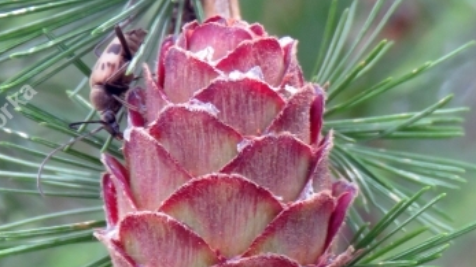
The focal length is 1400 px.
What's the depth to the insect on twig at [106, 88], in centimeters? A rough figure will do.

It's 13 cm away.

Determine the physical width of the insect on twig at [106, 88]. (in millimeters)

That'd be about 3 mm.

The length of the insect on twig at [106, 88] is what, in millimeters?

close to 17 mm

